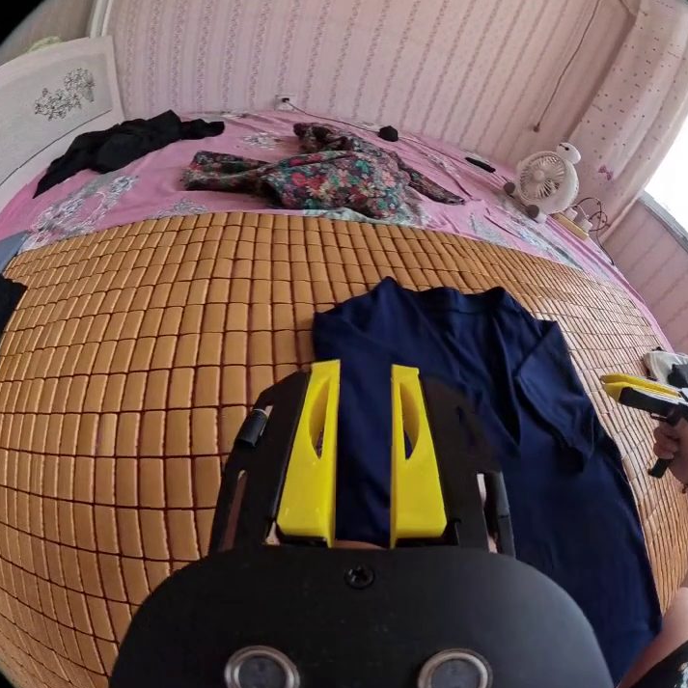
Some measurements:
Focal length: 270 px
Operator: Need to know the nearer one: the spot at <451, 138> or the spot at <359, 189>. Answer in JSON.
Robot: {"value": "spot at <359, 189>"}
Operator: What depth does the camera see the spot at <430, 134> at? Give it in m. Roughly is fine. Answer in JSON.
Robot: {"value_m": 1.23}
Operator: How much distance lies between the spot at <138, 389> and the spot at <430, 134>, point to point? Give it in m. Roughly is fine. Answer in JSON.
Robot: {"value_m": 1.72}
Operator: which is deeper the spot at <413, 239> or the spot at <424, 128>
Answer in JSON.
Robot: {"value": "spot at <424, 128>"}
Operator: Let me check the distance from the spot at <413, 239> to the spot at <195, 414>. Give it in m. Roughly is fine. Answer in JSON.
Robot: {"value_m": 0.41}
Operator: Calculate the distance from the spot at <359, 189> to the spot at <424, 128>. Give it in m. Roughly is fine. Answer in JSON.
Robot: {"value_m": 1.27}
